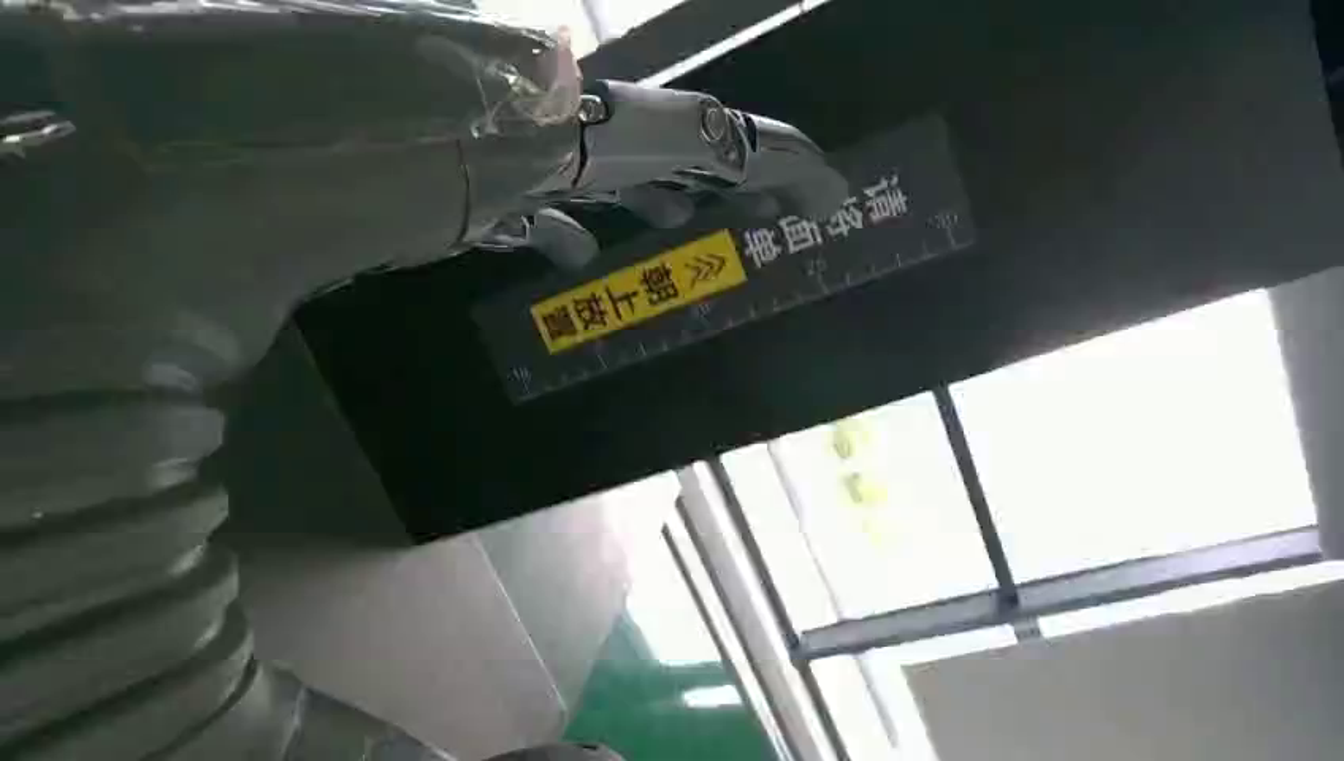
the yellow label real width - 2.4 centimeters
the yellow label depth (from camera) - 28.7 centimeters
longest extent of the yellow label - 9.6 centimeters
